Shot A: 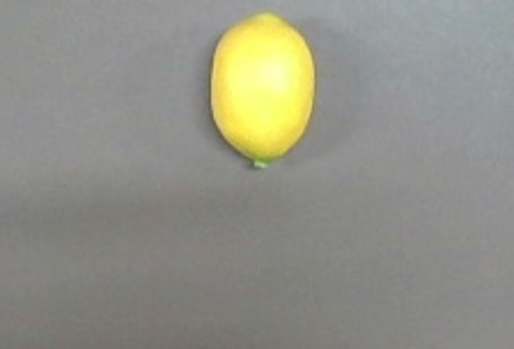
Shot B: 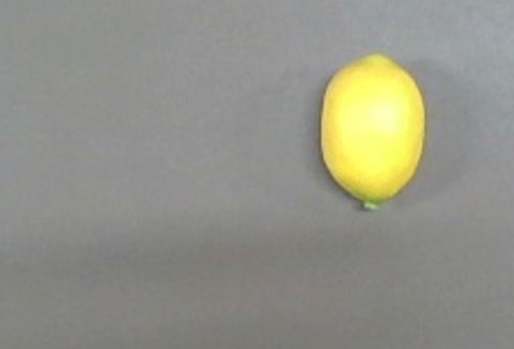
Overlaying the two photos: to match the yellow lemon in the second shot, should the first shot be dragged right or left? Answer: Right.
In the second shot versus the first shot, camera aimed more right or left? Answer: Left.
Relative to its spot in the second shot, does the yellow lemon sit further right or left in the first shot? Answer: Left.
